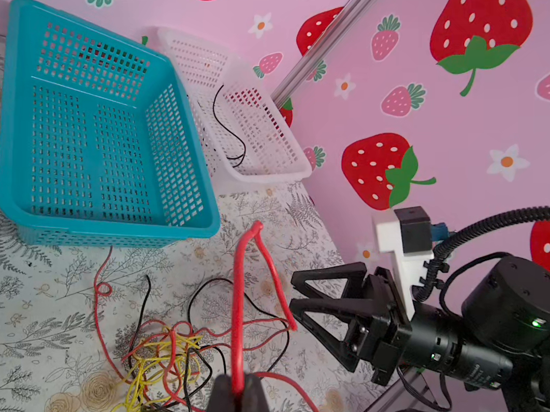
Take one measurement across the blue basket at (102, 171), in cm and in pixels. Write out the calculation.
True span ≈ 26.3 cm
Opposite edges: (2, 120), (195, 130)
Span in pixels = √((195 - 2)² + (130 - 120)²) = 193 px
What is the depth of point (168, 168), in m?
0.57
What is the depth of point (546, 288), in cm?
28.9
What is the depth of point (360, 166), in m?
0.86
